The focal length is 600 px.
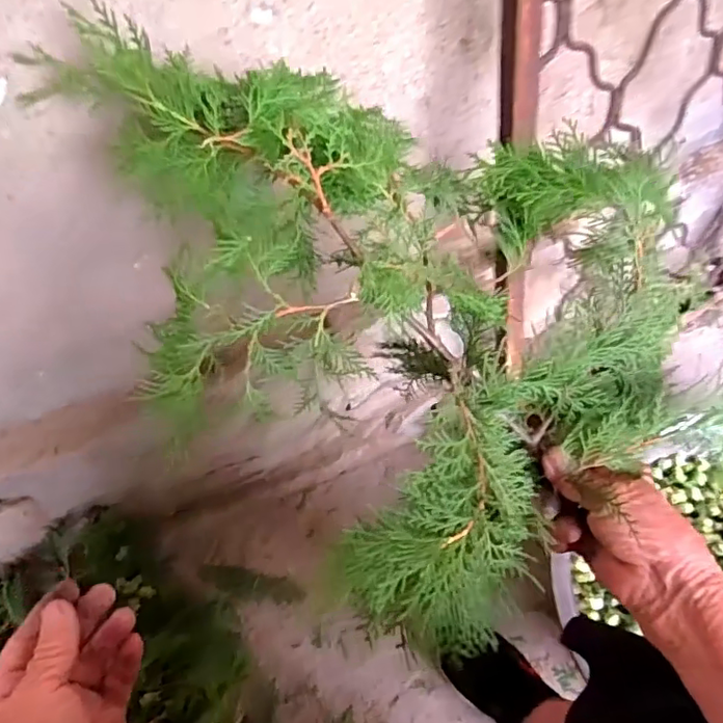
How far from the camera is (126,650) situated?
1.170 feet

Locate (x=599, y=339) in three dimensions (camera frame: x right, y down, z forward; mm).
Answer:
(152, -13, 378)

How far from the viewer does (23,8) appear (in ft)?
1.45

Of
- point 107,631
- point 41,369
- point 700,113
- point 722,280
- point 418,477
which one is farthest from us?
point 722,280

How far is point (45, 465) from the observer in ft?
2.22

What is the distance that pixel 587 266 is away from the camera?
16.01 inches

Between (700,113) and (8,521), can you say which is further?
(700,113)

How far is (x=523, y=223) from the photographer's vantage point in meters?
0.43

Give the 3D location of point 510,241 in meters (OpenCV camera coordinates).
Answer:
(0.108, -0.085, 0.436)

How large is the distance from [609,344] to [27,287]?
0.51 m

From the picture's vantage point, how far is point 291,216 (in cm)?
45.8

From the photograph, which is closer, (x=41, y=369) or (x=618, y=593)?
(x=618, y=593)

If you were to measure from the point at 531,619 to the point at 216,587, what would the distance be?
16.44 inches

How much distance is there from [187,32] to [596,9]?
1.464 feet

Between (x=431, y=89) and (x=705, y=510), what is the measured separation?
0.60m

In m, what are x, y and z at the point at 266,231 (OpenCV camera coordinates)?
(-0.071, -0.097, 0.461)

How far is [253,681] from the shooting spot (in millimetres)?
735

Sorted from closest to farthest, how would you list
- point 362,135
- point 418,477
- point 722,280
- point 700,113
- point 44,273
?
1. point 418,477
2. point 362,135
3. point 44,273
4. point 700,113
5. point 722,280

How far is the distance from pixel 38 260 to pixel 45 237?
2.4 cm

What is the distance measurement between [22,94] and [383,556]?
43.1cm

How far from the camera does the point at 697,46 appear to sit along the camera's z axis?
2.509ft

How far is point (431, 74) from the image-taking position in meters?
0.63

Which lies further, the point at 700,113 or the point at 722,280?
the point at 722,280
